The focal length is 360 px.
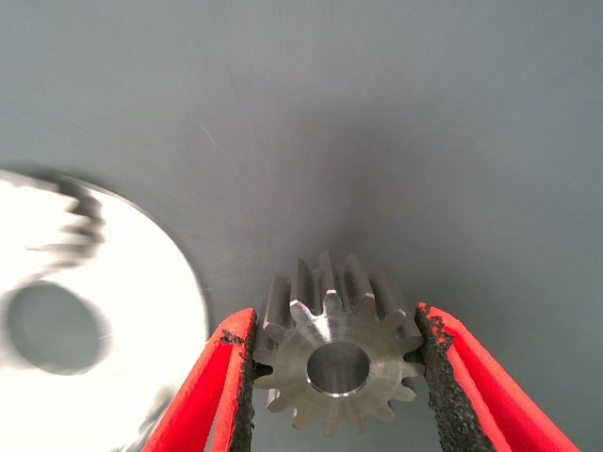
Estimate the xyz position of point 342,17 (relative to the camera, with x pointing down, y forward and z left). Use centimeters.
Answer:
(-8.5, 15.0, -1.5)

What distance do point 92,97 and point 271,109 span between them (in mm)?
74

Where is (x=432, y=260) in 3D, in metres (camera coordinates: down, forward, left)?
(0.019, 0.171, -0.060)

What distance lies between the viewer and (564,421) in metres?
0.192

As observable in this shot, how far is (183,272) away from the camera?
0.516 ft

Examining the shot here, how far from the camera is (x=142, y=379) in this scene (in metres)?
0.162

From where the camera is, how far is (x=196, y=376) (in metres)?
0.070

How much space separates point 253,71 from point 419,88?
0.072 meters

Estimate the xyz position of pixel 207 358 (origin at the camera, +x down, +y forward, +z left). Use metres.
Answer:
(0.028, 0.074, 0.020)

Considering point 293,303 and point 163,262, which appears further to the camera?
point 163,262

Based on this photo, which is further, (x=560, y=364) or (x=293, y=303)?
(x=560, y=364)

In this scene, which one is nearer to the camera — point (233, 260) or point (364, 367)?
point (364, 367)

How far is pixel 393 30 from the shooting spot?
0.152 metres

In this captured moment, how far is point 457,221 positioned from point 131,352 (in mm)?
160

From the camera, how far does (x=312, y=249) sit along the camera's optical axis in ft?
0.543

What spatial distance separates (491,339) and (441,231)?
0.211 ft

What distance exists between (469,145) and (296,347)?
0.418 feet

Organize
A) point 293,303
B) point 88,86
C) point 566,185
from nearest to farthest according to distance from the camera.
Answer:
1. point 293,303
2. point 88,86
3. point 566,185

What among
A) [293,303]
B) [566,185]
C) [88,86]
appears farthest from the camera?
[566,185]

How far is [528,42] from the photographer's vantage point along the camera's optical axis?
0.515 feet

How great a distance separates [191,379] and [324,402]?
0.034 metres

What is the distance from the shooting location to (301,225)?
0.537 feet

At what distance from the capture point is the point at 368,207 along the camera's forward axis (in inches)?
6.47
